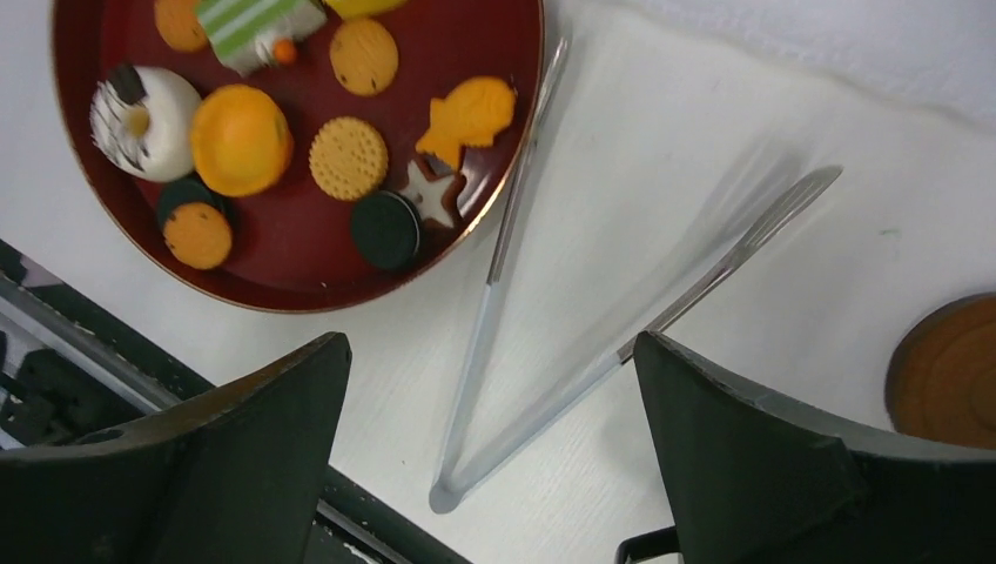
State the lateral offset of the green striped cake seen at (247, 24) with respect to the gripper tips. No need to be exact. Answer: 14 cm to the left
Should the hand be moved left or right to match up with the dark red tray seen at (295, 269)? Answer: left
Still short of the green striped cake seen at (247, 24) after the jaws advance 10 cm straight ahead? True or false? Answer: true
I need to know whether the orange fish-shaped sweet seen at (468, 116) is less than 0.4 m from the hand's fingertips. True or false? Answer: true
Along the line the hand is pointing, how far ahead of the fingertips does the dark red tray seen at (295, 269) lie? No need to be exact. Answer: 13 cm
